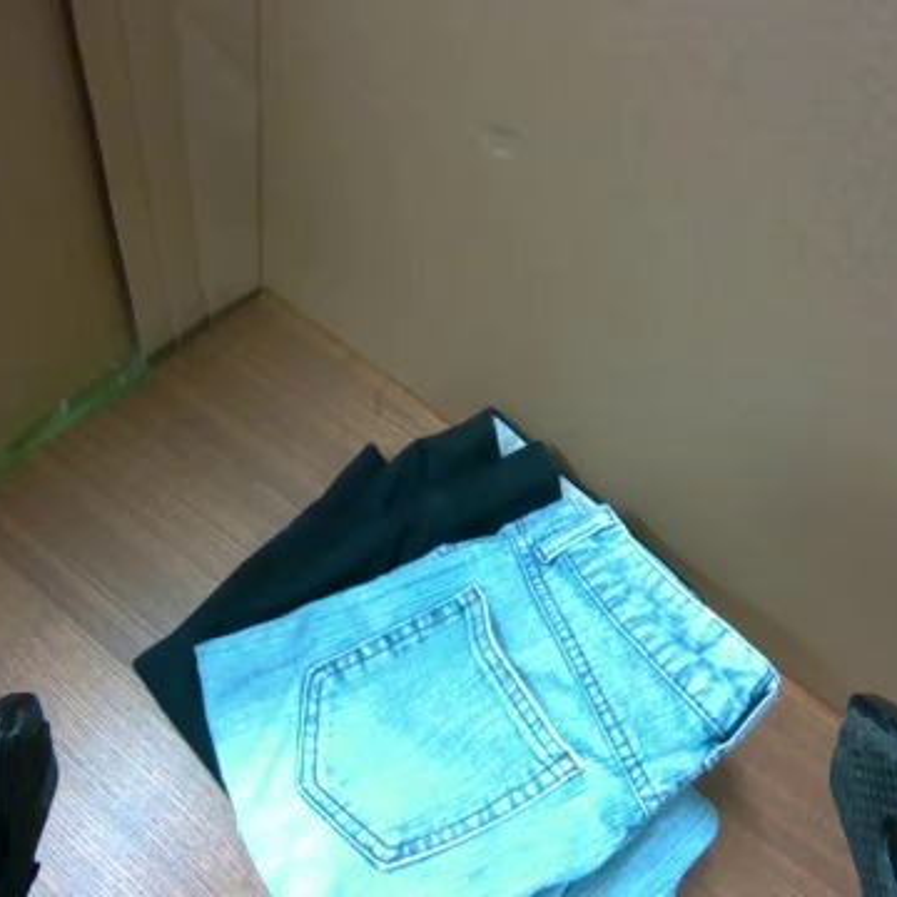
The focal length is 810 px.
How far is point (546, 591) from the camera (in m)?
0.453
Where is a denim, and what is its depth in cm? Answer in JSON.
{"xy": [467, 718], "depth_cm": 41.9}
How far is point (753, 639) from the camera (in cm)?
53.4
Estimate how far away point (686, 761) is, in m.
0.371
